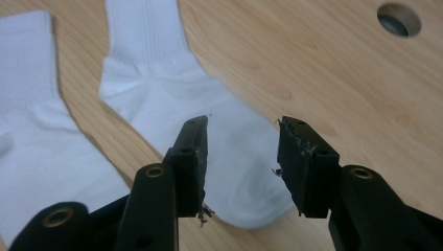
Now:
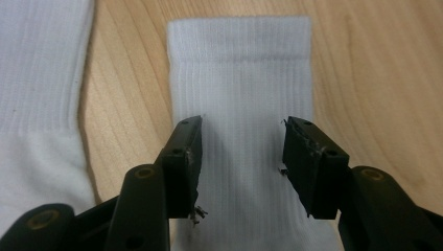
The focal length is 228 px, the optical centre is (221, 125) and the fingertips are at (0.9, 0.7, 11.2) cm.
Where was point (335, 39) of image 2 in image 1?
[187, 18]
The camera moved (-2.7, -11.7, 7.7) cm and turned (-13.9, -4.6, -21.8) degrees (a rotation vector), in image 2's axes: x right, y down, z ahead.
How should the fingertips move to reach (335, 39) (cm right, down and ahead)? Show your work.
Match in image 1: (187, 18)
Lens distortion: small
Without the rotation = (187, 18) rotated by (13.9, 4.6, 21.8) degrees = (262, -61)
Disparity in y = -61 - 39 = -100 px
Pixels from centre = -61 - 125 = -186 px
Depth = (focal length · move down - pixels from centre · move ahead) / disparity = (228 · (-11.7) - (-186) · 7.7) / (-100) = (-2667.6 - (-1432.2)) / (-100) = -1235.4 / (-100) = 12.4 cm
Right of the camera = (x - centre x) · depth / focal length = (335 - 221) · 12.4 / 228 = 6.2 cm
Down from the camera = (y - centre y) · depth / focal length = (39 - 125) · 12.4 / 228 = -4.7 cm
From the fingertips = (right, down, depth) - fingertips = (6.2, -4.7, 12.4) - (0.9, 0.7, 11.2) = (5.3, -5.4, 1.2) cm
Between the fingers? no
